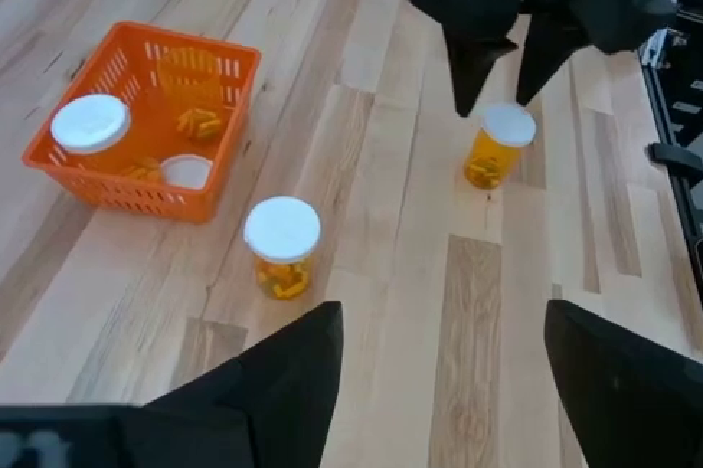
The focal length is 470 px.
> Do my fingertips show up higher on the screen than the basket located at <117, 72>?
no
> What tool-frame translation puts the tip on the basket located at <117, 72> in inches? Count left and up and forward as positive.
[9, 2, 11]
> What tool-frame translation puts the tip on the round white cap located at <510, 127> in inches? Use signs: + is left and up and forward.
[-3, 0, 11]
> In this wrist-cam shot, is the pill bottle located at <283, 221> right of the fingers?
no
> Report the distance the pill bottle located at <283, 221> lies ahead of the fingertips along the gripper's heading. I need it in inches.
7
